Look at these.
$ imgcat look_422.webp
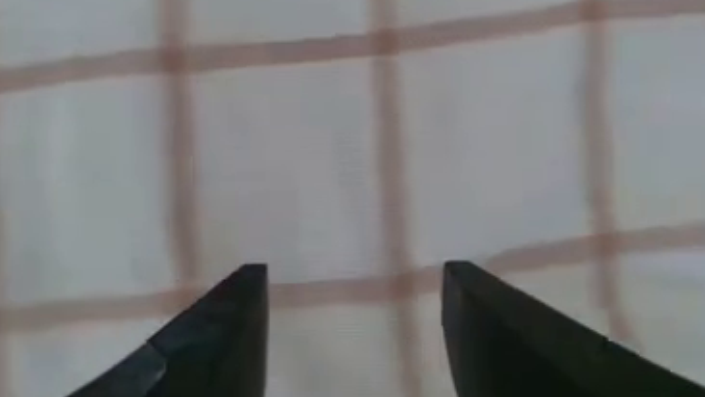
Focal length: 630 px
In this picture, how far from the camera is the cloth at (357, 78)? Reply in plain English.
About 17.4 cm from the camera.
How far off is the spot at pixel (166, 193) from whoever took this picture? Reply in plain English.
I'd say 17.1 cm.
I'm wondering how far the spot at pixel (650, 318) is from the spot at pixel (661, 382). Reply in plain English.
roughly 12.1 cm
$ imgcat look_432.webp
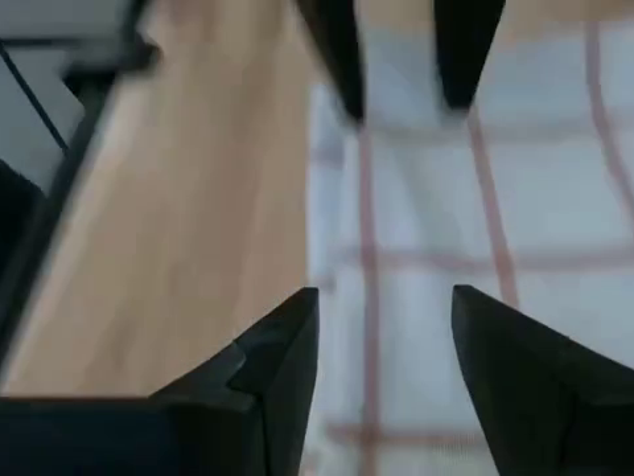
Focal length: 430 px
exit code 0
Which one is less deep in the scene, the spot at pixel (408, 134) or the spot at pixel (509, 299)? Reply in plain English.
The spot at pixel (509, 299) is the nearer one.
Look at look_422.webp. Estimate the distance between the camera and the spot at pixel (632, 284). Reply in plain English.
I'd say 17.9 cm.
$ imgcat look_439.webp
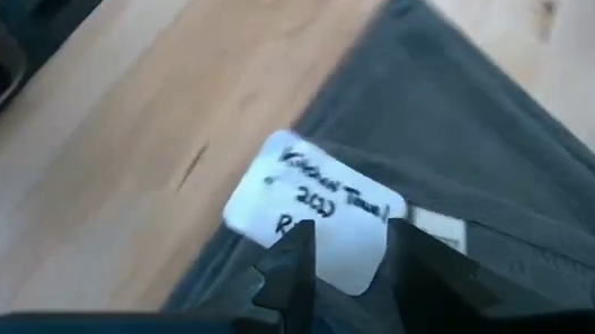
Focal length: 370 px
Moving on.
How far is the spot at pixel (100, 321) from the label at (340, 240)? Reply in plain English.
It's about 10.8 cm.
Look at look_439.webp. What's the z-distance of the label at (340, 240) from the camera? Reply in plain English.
It's 13.6 cm away.
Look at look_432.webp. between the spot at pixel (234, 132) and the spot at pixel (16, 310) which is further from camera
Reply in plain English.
The spot at pixel (234, 132) is more distant.
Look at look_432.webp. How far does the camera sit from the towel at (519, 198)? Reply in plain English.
That's 19.4 cm.
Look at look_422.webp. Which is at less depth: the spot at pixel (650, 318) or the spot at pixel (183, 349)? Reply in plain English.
That would be the spot at pixel (183, 349).
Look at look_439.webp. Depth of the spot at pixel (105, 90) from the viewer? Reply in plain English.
That's 12.8 cm.
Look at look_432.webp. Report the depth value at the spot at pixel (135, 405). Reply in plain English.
That's 3.6 cm.
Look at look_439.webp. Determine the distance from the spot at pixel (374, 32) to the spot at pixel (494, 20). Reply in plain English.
Somewhere around 8.0 cm.
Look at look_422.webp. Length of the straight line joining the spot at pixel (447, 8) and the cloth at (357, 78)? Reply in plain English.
Straight line: 3.2 cm.
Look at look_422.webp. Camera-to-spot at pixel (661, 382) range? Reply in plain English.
6.9 cm.
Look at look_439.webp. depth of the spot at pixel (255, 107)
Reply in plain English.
Roughly 14.3 cm.
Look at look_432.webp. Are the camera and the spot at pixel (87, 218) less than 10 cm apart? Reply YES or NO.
NO
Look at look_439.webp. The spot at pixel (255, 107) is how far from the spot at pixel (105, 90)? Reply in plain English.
It comes to 5.1 cm.
